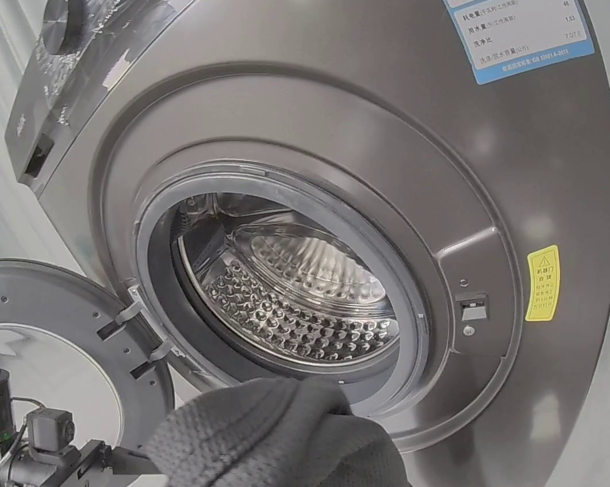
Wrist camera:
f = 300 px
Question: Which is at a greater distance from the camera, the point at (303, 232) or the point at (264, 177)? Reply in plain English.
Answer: Of the two, the point at (303, 232) and the point at (264, 177), the farther is the point at (303, 232).

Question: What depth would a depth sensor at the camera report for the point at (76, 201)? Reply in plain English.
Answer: The point at (76, 201) sits 29.7 cm from the camera.

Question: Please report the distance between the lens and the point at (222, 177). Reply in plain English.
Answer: Along the camera's viewing axis, the point at (222, 177) is 21.4 cm out.

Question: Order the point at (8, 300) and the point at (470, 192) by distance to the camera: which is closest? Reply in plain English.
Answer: Of the point at (8, 300) and the point at (470, 192), the shallower in depth is the point at (470, 192).

